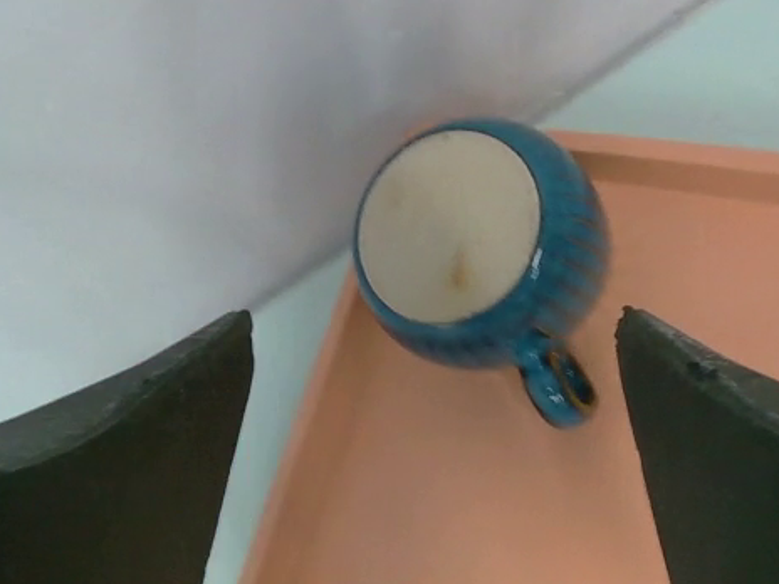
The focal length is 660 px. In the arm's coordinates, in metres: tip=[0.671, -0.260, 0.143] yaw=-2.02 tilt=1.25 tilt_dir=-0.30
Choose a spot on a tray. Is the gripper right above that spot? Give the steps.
Tray: at (774, 296)
Where the gripper would land: (508, 357)
Error right in the picture ~ 0.076 m
Error up in the picture ~ 0.021 m
Picture right, in the arm's axes = (cos(yaw), sin(yaw)) = (cos(-2.02), sin(-2.02)) = (-0.434, -0.901)
Picture up, in the arm's axes = (-sin(yaw), cos(yaw)) = (0.901, -0.434)
Move = error right * picture right + error up * picture up = 0.076 * (-0.434, -0.901) + 0.021 * (0.901, -0.434) = (-0.014, -0.078) m
New position = tip + move = (0.671, -0.260) + (-0.014, -0.078) = (0.657, -0.338) m
Distance to move = sqrt((-0.014)**2 + (-0.078)**2) = 0.079 m
Lined up (within 0.02 m)? 0.079 >= 0.02, so no
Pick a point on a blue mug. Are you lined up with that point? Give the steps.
Blue mug: at (480, 245)
Where the gripper would land: (508, 357)
Error right in the picture ~ -0.001 m
Error up in the picture ~ 0.030 m
Picture right, in the arm's axes = (cos(yaw), sin(yaw)) = (cos(-2.02), sin(-2.02)) = (-0.434, -0.901)
Picture up, in the arm's axes = (-sin(yaw), cos(yaw)) = (0.901, -0.434)
Move = error right * picture right + error up * picture up = -0.001 * (-0.434, -0.901) + 0.030 * (0.901, -0.434) = (0.027, -0.012) m
New position = tip + move = (0.671, -0.260) + (0.027, -0.012) = (0.698, -0.272) m
Distance to move = sqrt(0.027**2 + (-0.012)**2) = 0.030 m
Lined up (within 0.02 m)? 0.030 >= 0.02, so no
